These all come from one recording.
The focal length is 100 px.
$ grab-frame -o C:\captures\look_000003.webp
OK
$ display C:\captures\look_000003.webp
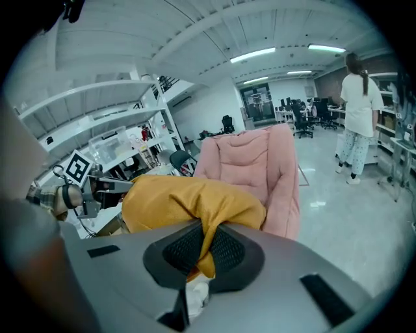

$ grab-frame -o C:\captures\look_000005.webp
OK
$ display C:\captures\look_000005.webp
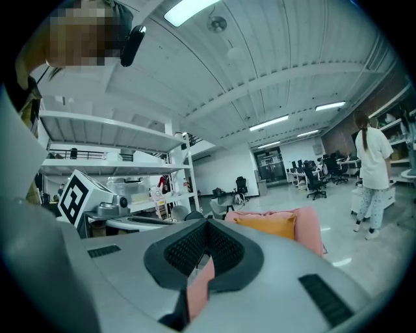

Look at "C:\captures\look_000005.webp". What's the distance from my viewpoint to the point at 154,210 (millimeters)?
3360 millimeters
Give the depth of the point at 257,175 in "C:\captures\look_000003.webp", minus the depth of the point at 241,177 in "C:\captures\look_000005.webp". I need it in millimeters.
-4038 millimeters
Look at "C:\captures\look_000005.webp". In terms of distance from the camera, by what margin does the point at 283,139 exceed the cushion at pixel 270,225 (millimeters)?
3968 millimeters
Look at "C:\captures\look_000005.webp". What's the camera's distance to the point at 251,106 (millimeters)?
2273 millimeters
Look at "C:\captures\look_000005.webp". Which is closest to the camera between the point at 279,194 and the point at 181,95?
the point at 181,95
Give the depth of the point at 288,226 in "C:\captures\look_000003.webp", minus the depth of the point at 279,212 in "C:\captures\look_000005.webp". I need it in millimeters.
-283 millimeters
